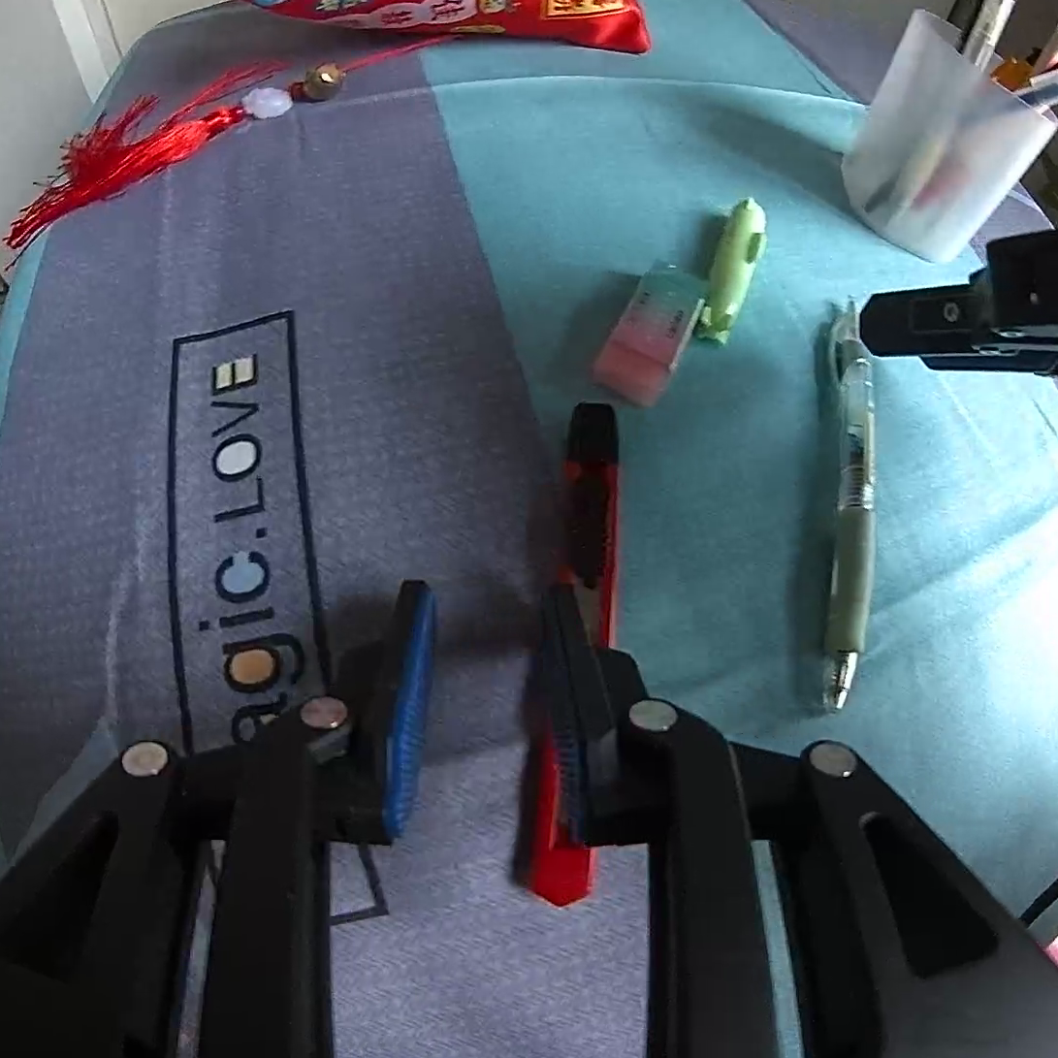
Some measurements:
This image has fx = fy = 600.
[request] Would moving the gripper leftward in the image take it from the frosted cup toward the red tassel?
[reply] yes
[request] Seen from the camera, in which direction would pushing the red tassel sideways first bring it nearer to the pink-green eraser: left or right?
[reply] right
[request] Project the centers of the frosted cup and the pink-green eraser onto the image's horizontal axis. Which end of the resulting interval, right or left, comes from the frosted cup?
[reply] right
